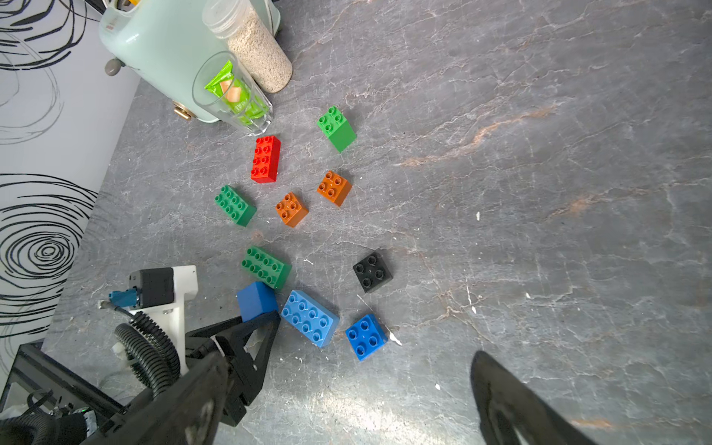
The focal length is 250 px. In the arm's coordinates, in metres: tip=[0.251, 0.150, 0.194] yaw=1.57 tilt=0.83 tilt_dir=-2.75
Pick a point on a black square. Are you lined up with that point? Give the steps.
Black square: at (372, 271)
Where the gripper would land, going straight down: (419, 324)
Gap right in the image ≈ -0.044 m
Gap up in the image ≈ 0.051 m
Image right, in the arm's axes = (cos(yaw), sin(yaw)) = (cos(1.57), sin(1.57)) = (0.001, 1.000)
Image up, in the arm's axes = (-sin(yaw), cos(yaw)) = (-1.000, 0.001)
Move = gap right × image right + gap up × image up = -0.044 × (0.001, 1.000) + 0.051 × (-1.000, 0.001) = (-0.051, -0.044) m
New position = tip + move = (0.251, 0.150) + (-0.051, -0.044) = (0.200, 0.106) m
Length of the move = √((-0.051)² + (-0.044)²) = 0.067 m
Lined up (within 0.02 m)? 0.067 ≥ 0.02, so no
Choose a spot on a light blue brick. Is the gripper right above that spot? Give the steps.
Light blue brick: at (305, 314)
Where the gripper would land, going straight down: (419, 324)
Gap right in the image ≈ -0.125 m
Gap up in the image ≈ 0.008 m
Image right, in the arm's axes = (cos(yaw), sin(yaw)) = (cos(1.57), sin(1.57)) = (0.001, 1.000)
Image up, in the arm's axes = (-sin(yaw), cos(yaw)) = (-1.000, 0.001)
Move = gap right × image right + gap up × image up = -0.125 × (0.001, 1.000) + 0.008 × (-1.000, 0.001) = (-0.008, -0.125) m
New position = tip + move = (0.251, 0.150) + (-0.008, -0.125) = (0.243, 0.025) m
Length of the move = √((-0.008)² + (-0.125)²) = 0.125 m
Lined up (within 0.02 m)? 0.125 ≥ 0.02, so no
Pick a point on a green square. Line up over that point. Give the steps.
Green square: at (241, 212)
Where the gripper would land, going straight down: (419, 324)
Gap right in the image ≈ -0.240 m
Gap up in the image ≈ 0.137 m
Image right, in the arm's axes = (cos(yaw), sin(yaw)) = (cos(1.57), sin(1.57)) = (0.001, 1.000)
Image up, in the arm's axes = (-sin(yaw), cos(yaw)) = (-1.000, 0.001)
Move = gap right × image right + gap up × image up = -0.240 × (0.001, 1.000) + 0.137 × (-1.000, 0.001) = (-0.137, -0.240) m
New position = tip + move = (0.251, 0.150) + (-0.137, -0.240) = (0.114, -0.090) m
Length of the move = √((-0.137)² + (-0.240)²) = 0.276 m
Already lined up (within 0.02 m)? 0.276 ≥ 0.02, so no
